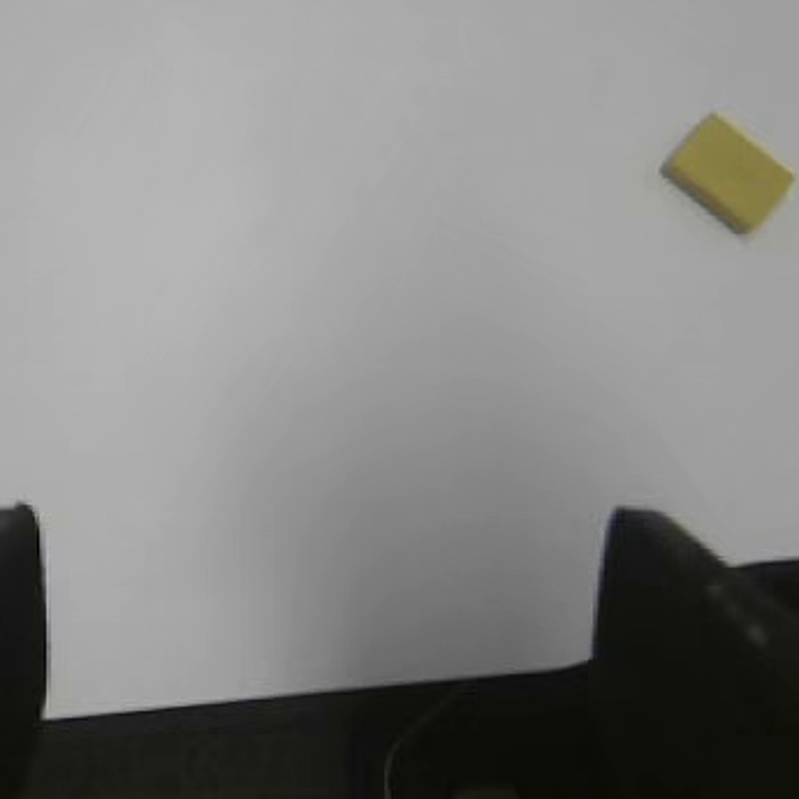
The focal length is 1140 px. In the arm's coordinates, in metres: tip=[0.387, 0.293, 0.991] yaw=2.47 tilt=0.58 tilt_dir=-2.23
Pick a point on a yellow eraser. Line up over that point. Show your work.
Yellow eraser: pixel (716, 165)
Spot straight below the gripper: (309, 567)
Error right in the picture: about 0.120 m
Error up in the picture: about 0.117 m
Picture right, in the arm's axes = (cos(yaw), sin(yaw)) = (cos(2.47), sin(2.47)) = (-0.783, 0.622)
Picture up, in the arm's axes = (-sin(yaw), cos(yaw)) = (-0.622, -0.783)
Move = error right * picture right + error up * picture up = 0.120 * (-0.783, 0.622) + 0.117 * (-0.622, -0.783) = (-0.167, -0.017) m
New position = tip + move = (0.387, 0.293) + (-0.167, -0.017) = (0.220, 0.276) m
Length of the move = sqrt((-0.167)^2 + (-0.017)^2) = 0.168 m
Already lined up (within 0.02 m)? 0.168 >= 0.02, so no
